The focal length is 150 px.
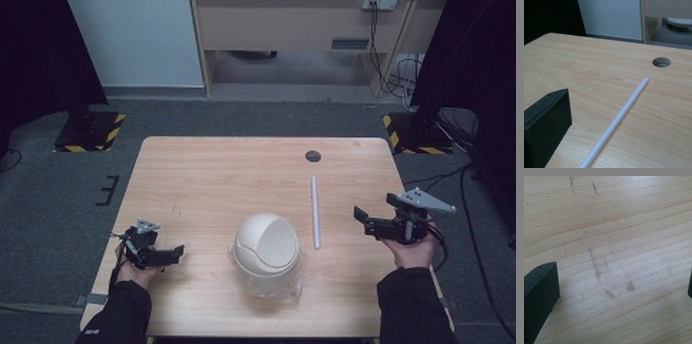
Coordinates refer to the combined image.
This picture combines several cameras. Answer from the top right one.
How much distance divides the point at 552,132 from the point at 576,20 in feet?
5.553

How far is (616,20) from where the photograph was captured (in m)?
1.615

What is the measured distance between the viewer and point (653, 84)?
0.337 meters

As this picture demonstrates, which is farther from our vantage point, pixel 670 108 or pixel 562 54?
pixel 562 54

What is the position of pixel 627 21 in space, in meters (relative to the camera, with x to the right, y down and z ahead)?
(0.210, -0.643, 1.561)

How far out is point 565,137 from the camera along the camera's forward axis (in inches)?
11.13

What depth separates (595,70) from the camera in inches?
16.76

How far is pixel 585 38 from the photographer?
0.603 metres

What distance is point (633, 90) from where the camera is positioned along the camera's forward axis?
1.100 ft

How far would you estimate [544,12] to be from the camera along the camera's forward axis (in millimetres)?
1493

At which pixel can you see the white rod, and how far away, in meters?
[616,121], 0.275 meters

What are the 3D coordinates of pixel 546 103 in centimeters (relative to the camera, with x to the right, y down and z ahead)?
(-2.8, 0.9, 7.6)

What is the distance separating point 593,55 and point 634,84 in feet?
0.642

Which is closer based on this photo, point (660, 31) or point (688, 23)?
point (688, 23)

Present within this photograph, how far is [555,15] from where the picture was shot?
1567 millimetres

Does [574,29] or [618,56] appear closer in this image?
[618,56]

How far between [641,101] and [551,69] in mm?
297

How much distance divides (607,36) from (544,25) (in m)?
0.666
